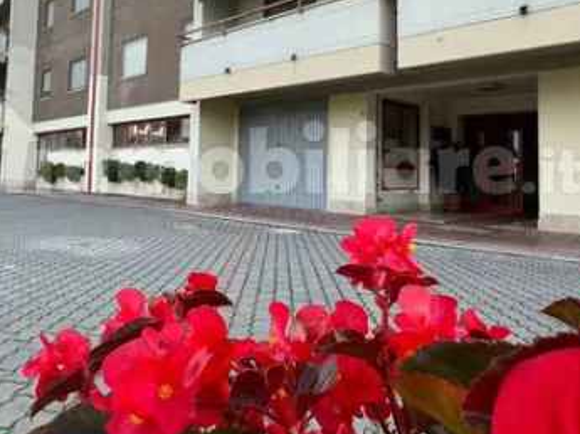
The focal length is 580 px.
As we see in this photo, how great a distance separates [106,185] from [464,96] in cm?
1135

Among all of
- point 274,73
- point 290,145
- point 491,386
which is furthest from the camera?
point 290,145

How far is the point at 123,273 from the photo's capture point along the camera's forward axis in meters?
6.07

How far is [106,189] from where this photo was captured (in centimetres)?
1857

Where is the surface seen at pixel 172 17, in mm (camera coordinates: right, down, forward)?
(-3394, -5760, 15993)

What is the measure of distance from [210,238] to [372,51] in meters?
4.14

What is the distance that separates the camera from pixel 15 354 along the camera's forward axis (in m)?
3.63

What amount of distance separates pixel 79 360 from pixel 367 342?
1.26 ft

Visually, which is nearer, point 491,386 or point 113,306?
point 491,386

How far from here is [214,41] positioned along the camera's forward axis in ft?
41.4

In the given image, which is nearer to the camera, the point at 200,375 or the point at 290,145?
the point at 200,375

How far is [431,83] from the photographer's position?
35.9ft

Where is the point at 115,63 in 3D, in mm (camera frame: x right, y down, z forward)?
(-5698, -5045, 18202)

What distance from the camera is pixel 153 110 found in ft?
54.2

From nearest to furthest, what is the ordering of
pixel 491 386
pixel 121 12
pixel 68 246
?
pixel 491 386, pixel 68 246, pixel 121 12

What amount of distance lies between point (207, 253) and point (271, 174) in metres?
6.62

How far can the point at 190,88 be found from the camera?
1332 cm

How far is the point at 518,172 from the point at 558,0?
22.3 ft

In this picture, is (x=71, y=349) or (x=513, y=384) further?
(x=71, y=349)

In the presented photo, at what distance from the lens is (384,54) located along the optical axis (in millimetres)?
9726

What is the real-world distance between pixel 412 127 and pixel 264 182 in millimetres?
3728

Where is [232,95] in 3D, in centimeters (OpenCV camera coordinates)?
(-132, -282, 1296)

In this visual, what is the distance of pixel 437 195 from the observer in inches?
548
